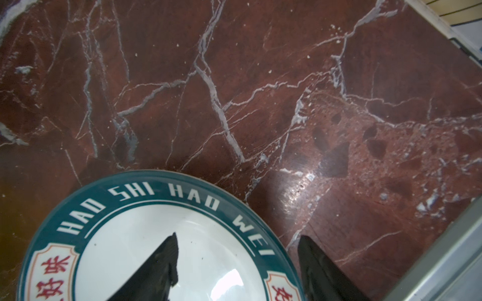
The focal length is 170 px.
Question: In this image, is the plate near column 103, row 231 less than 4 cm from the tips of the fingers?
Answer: No.

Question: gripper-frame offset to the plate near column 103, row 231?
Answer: Left by 9.8 cm / down by 2.1 cm / forward by 2.5 cm.

